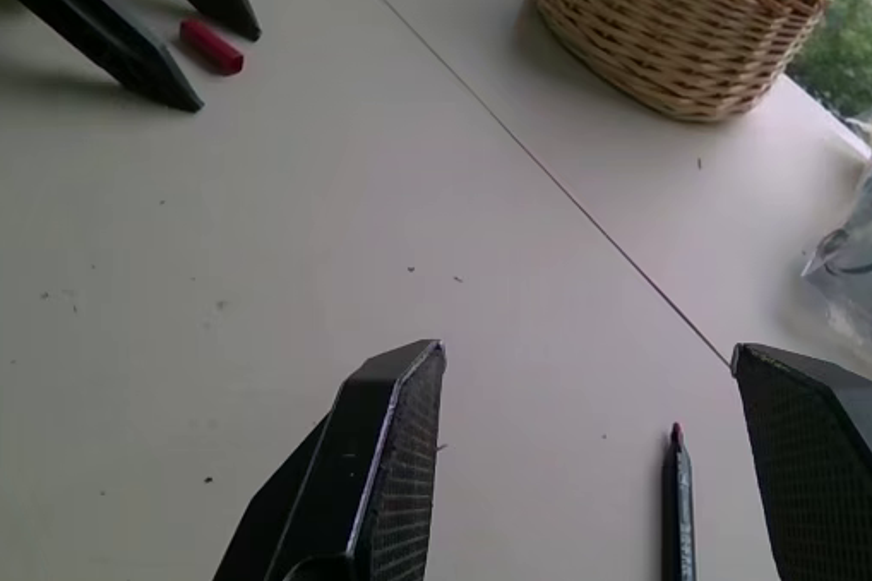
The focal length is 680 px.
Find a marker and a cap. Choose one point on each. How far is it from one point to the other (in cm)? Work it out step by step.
Marker: pixel (680, 571), depth: about 25.0 cm
Cap: pixel (211, 45), depth: about 34.0 cm
Gap in the image plane: about 31.6 cm
Depth gap = 34.0 - 25.0 = 9.0 cm
Total distance = sqrt(gap in the image plane^2 + depth gap^2) = sqrt(31.6^2 + 9.0^2) = 32.9 cm
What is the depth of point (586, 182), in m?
0.422
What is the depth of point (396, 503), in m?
0.072
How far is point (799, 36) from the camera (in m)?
0.445
